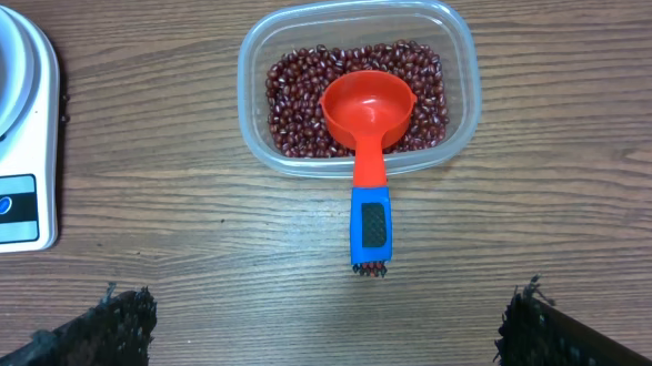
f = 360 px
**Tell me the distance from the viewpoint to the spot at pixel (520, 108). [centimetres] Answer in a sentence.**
Seen from the camera, the spot at pixel (520, 108) lies at a depth of 29.8 cm.

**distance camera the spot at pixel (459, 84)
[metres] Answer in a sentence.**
The range from the camera to the spot at pixel (459, 84) is 0.245 m.

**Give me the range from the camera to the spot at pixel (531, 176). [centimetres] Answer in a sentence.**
The range from the camera to the spot at pixel (531, 176) is 28.9 cm.

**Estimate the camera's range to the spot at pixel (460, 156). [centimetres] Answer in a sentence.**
The spot at pixel (460, 156) lies at roughly 29.6 cm from the camera.

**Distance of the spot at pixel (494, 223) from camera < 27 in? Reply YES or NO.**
YES

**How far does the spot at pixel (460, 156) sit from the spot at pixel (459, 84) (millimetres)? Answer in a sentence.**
As the crow flies, the spot at pixel (459, 84) to the spot at pixel (460, 156) is 71 mm.

